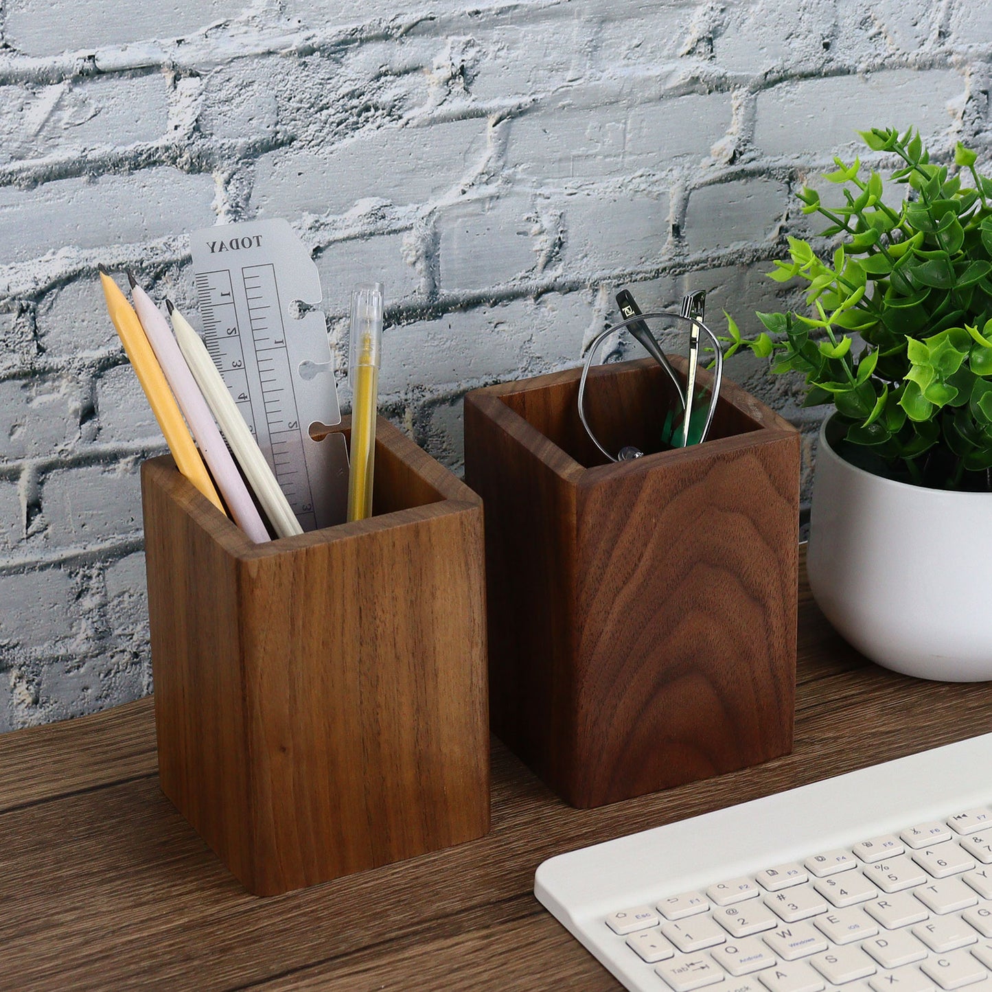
The camera is separated from the point at (x=202, y=460) by 23.5 inches.
The camera is separated from the wooden pen holder located at (x=323, y=675) by 22.3 inches.
The camera is separated from the second walnut pen cup located at (x=636, y=581) by 23.7 inches.
The camera is separated from the white pencil located at (x=198, y=414) by 22.8 inches.
